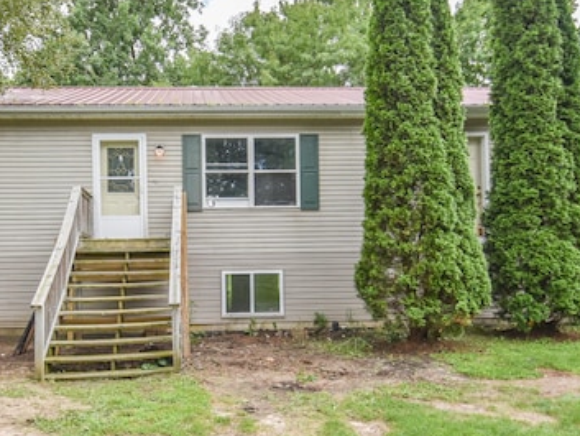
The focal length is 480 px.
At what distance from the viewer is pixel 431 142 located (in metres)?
6.28

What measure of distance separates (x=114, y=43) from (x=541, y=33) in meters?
16.4

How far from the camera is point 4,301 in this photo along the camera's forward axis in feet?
22.9

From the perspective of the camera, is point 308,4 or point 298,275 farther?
point 308,4

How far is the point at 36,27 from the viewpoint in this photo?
7585 millimetres

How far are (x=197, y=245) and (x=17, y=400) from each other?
3624mm

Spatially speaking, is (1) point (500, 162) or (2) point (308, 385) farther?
(1) point (500, 162)

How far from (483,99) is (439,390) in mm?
5949

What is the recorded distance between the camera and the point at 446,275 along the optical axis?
6.14 m

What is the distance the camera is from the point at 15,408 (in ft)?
13.2

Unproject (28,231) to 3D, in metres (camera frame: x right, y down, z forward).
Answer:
(-4.05, 0.21, 7.05)

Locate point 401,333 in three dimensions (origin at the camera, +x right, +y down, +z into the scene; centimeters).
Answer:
(139, 146, 649)

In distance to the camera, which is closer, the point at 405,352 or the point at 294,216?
the point at 405,352

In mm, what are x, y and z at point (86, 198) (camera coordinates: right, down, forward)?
(-3088, -297, 6956)

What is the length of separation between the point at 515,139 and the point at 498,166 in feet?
1.43

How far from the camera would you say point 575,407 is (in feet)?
14.3

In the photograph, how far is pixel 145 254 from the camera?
23.0 ft

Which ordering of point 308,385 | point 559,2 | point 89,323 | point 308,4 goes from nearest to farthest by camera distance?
point 308,385
point 89,323
point 559,2
point 308,4

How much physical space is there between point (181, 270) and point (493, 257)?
436 centimetres

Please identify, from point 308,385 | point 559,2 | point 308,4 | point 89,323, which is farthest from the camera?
point 308,4

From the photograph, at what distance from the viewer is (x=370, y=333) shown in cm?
750

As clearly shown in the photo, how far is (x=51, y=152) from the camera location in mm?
7075

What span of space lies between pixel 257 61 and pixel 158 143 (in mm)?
13578
